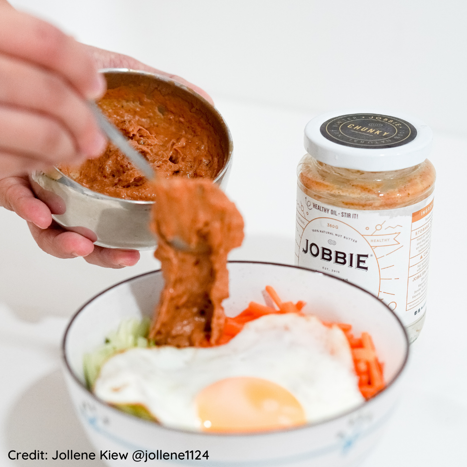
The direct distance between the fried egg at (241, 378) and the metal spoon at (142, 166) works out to 4.4 in.
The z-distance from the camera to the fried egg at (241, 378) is 17.7 in.
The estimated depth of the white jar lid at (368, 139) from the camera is 19.8 in.
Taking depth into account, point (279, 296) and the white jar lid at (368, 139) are 3.8 in apart.
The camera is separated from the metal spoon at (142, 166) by 18.3 in.
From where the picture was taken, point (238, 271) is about 20.1 in away.
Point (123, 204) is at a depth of 19.4 in.
